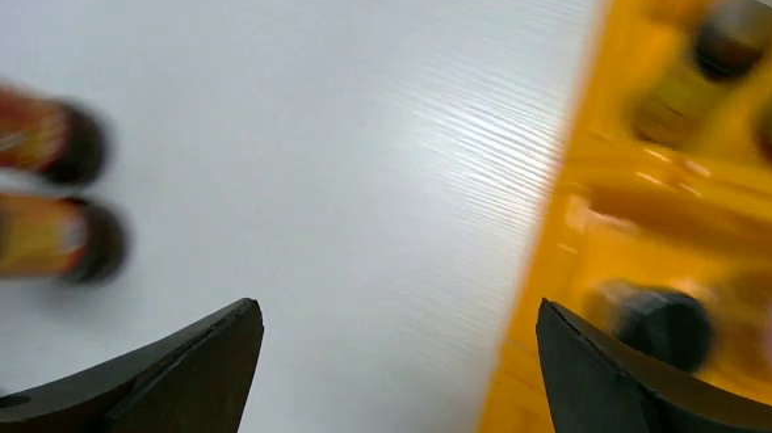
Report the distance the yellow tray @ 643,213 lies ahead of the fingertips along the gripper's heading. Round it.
The approach-axis offset between the TCP and the yellow tray @ 643,213 is 12cm.
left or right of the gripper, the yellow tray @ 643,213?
To line up with the yellow tray @ 643,213, the gripper must shift right.
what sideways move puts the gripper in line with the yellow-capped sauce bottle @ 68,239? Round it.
Taken left-right from the claw, the yellow-capped sauce bottle @ 68,239 is located 23cm to the left.
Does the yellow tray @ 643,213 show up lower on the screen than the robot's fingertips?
No.
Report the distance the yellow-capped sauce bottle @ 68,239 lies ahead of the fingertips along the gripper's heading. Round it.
In the gripper's forward direction, the gap from the tips to the yellow-capped sauce bottle @ 68,239 measures 14cm.
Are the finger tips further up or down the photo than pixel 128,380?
The finger tips are further up in the photo.
